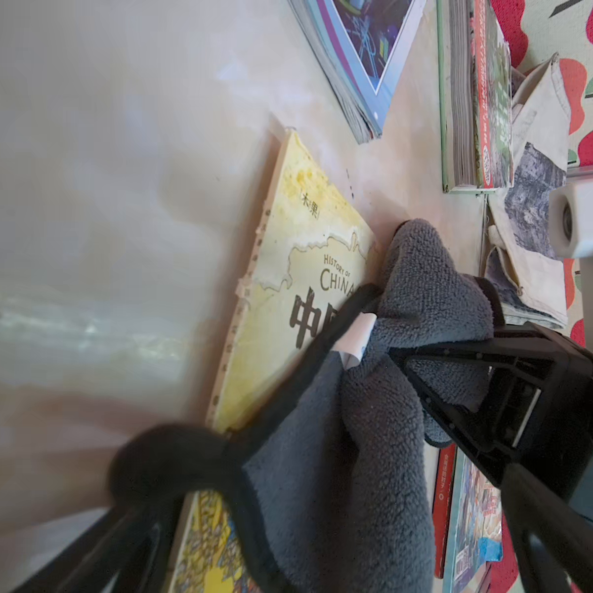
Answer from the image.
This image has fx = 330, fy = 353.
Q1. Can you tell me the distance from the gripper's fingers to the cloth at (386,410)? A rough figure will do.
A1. 2 inches

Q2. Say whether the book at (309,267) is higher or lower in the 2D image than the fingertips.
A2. higher

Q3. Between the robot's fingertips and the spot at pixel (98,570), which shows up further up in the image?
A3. the robot's fingertips

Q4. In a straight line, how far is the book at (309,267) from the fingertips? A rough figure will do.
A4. 3 inches

